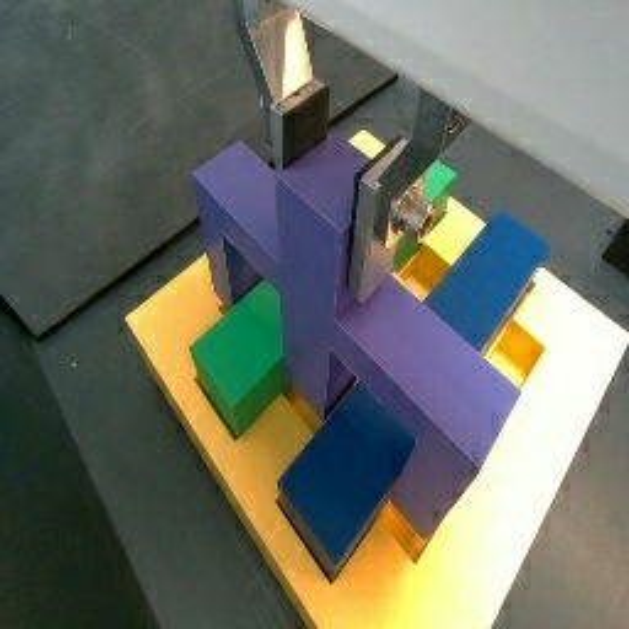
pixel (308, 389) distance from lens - 19.5 centimeters
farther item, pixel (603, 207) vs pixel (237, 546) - Pixel (603, 207)
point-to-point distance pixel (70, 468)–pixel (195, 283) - 11.6 centimeters
